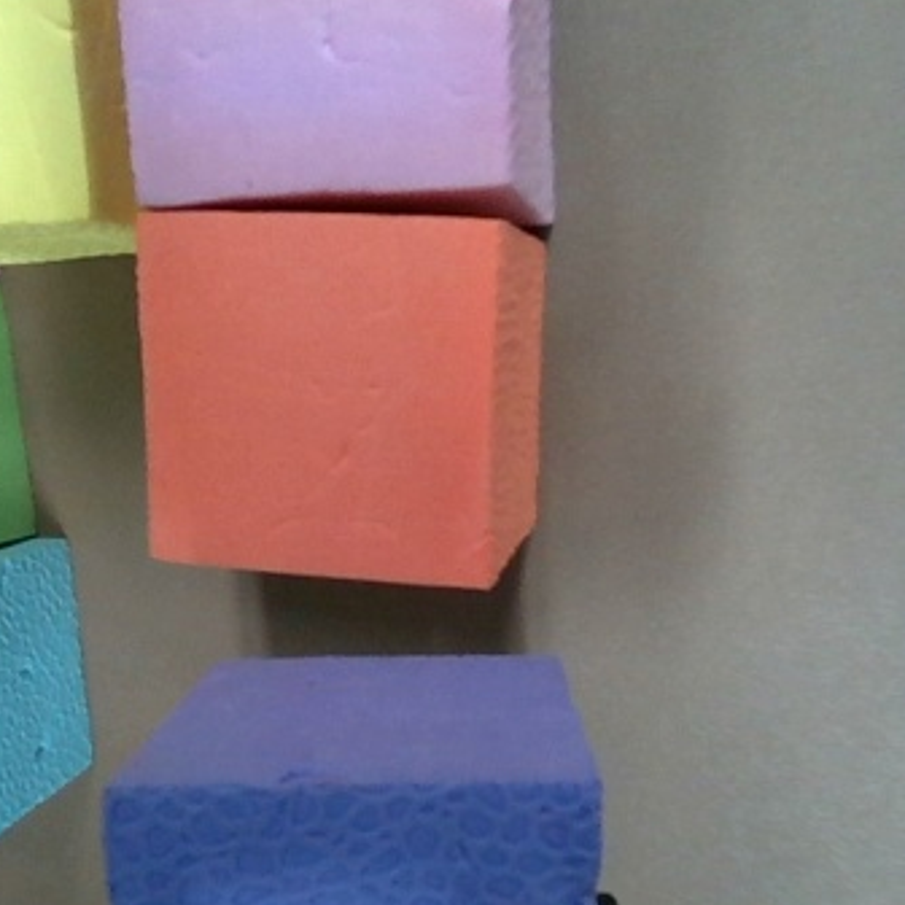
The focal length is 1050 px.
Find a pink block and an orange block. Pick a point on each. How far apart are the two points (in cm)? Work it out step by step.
Pink block: at (359, 63), depth: about 15.8 cm
Orange block: at (340, 359), depth: about 16.9 cm
Gap in the image plane: about 4.3 cm
Depth gap = 16.9 - 15.8 = 1.1 cm
Straight-line distance = sqrt(gap in the image plane^2 + depth gap^2) = sqrt(4.3^2 + 1.1^2) = 4.4 cm
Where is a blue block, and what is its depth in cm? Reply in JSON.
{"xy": [354, 844], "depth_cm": 12.3}
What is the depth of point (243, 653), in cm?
24.9
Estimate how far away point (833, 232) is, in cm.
20.1
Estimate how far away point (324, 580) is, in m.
0.240
